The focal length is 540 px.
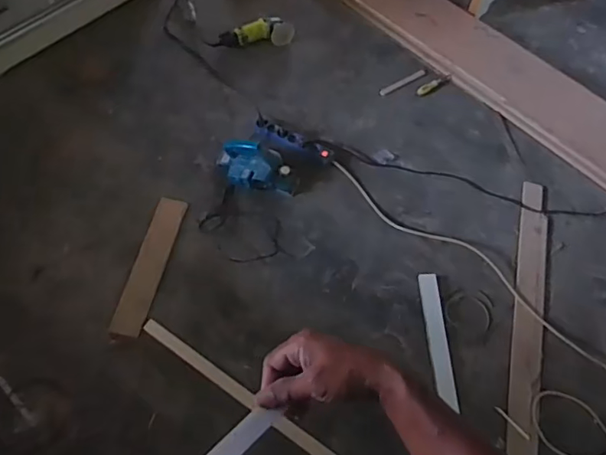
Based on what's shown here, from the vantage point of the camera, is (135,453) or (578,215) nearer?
(135,453)

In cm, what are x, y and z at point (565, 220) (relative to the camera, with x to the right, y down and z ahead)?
(87.4, -2.3, 180.4)

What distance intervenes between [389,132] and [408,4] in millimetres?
682

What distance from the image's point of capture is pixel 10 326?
1.57 metres

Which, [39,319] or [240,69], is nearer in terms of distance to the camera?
[39,319]

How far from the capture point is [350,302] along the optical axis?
163.7 cm

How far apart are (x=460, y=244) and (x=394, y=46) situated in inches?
34.14

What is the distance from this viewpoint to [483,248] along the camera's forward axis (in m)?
1.75

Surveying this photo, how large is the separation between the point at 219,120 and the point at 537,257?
1.16 metres

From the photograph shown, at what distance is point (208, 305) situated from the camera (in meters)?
1.64

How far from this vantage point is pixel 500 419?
4.985ft

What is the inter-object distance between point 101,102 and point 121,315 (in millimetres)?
830

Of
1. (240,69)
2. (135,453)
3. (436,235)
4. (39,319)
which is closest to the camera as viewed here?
(135,453)

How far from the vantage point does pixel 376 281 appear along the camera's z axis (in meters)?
1.65

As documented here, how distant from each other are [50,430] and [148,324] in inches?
14.54

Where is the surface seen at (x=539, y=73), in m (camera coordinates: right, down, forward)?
(0.848, -0.552, 1.928)

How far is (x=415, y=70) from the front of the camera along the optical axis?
2.06 meters

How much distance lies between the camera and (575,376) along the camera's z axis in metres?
1.65

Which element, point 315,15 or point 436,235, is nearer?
point 436,235

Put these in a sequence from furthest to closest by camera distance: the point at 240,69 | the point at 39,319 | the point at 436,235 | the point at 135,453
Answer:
the point at 240,69 → the point at 436,235 → the point at 39,319 → the point at 135,453

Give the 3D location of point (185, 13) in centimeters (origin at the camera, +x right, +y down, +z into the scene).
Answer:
(-46.9, -85.5, 212.5)

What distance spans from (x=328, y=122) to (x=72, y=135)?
2.988 feet

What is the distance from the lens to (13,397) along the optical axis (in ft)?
4.89
